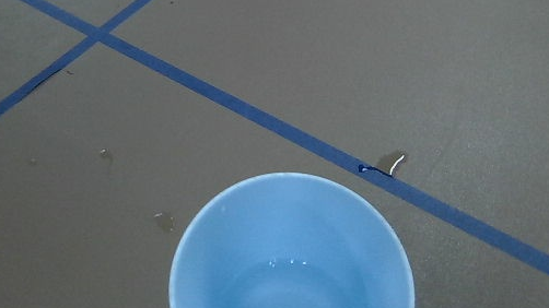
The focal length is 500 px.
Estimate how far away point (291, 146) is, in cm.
29.2
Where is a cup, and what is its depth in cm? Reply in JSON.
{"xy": [291, 273], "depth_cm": 22.5}
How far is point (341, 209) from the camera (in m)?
0.18
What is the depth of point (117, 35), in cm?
36.0
